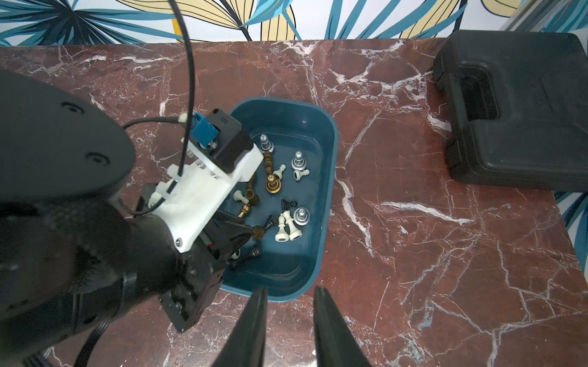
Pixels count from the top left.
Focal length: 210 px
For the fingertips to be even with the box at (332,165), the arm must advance 187 mm.
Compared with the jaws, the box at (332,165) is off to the right.
